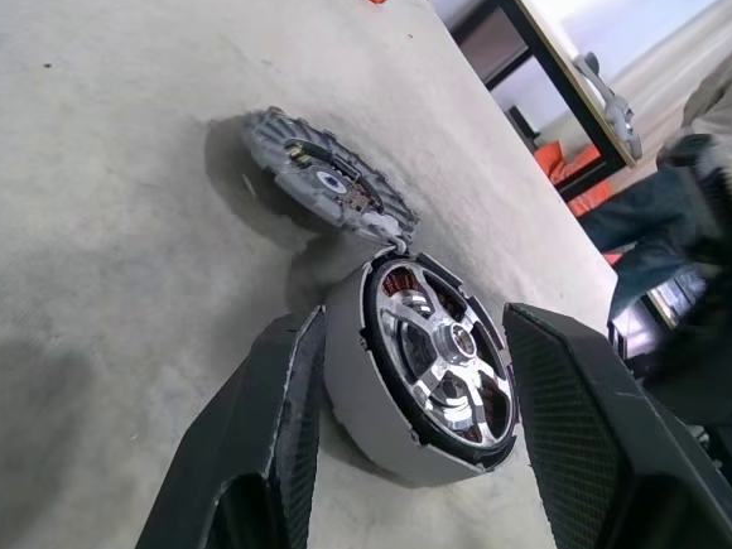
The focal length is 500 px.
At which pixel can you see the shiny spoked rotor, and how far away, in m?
(447, 357), 0.182 m

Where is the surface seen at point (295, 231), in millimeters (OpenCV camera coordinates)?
(-30, -18, 215)

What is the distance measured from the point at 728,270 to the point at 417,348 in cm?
11.1

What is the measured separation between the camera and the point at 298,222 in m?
0.219

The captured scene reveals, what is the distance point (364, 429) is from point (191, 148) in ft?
0.407

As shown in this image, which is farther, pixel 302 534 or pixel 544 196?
pixel 544 196

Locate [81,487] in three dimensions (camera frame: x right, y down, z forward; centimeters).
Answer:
(-6.5, 4.9, 11.4)

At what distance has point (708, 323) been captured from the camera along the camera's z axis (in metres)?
0.168

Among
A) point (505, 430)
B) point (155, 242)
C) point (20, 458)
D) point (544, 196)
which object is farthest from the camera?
point (544, 196)

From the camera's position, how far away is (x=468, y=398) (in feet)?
0.589

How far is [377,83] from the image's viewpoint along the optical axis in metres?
0.365

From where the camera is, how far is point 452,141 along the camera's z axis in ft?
1.382

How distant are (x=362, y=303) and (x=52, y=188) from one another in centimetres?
10.2

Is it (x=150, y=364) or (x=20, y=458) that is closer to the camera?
(x=20, y=458)

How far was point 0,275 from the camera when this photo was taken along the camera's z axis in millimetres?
124

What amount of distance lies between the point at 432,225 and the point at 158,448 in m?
0.221

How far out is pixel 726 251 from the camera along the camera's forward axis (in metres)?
0.174

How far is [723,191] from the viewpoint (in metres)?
0.188
